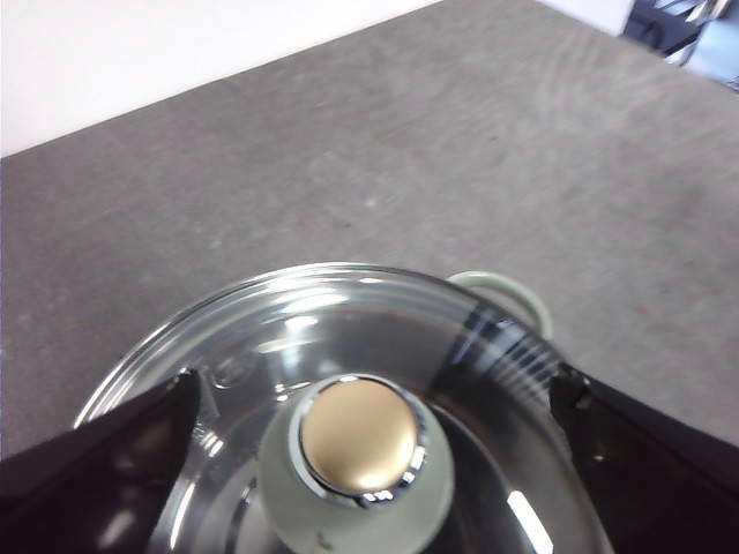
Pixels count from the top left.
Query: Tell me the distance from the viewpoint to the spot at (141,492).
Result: 10.3 cm.
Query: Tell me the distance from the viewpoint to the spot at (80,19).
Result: 49.7 cm.
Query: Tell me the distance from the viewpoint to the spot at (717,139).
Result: 63.0 cm.
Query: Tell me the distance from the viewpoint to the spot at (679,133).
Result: 63.2 cm.
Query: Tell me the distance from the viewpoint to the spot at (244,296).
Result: 26.8 cm.
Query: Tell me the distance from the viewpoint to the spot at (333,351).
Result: 28.5 cm.
